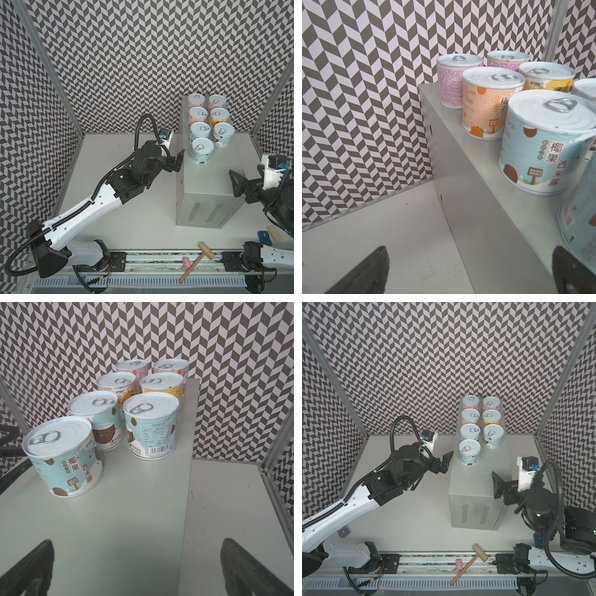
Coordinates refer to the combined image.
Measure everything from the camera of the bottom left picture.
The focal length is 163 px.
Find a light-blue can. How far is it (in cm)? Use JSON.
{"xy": [63, 454], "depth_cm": 16.5}
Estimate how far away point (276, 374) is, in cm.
50.0
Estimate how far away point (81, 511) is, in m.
0.18
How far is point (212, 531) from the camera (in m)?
0.50
